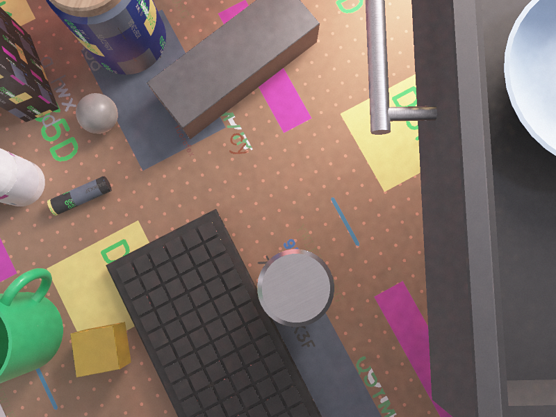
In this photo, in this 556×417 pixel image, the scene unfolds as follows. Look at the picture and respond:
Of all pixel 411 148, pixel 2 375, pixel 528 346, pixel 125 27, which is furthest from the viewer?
pixel 411 148

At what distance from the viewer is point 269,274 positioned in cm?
46.3

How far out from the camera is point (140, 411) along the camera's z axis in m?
0.57

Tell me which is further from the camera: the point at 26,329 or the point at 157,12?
the point at 157,12

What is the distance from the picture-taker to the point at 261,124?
23.78 inches

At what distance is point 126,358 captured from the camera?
0.56 metres

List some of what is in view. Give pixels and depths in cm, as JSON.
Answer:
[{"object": "battery", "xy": [79, 195], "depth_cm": 57.7}, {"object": "can", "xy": [295, 288], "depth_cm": 46.2}, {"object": "ball", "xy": [96, 113], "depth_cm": 56.4}, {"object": "mug", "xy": [28, 326], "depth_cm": 50.3}]

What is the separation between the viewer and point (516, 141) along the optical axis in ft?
1.09

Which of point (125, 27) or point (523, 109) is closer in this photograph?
point (523, 109)

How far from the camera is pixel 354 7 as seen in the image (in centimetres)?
61.9

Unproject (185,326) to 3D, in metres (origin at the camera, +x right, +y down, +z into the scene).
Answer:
(-0.096, 0.123, 0.565)

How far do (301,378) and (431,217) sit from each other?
31.0cm

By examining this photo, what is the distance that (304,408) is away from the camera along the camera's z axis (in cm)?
55.2

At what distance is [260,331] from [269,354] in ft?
0.08

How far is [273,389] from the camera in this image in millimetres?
554

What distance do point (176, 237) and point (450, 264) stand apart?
357 mm

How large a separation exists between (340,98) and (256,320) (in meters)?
0.26

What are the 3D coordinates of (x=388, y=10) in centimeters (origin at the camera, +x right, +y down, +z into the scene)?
(12.6, -22.4, 61.9)
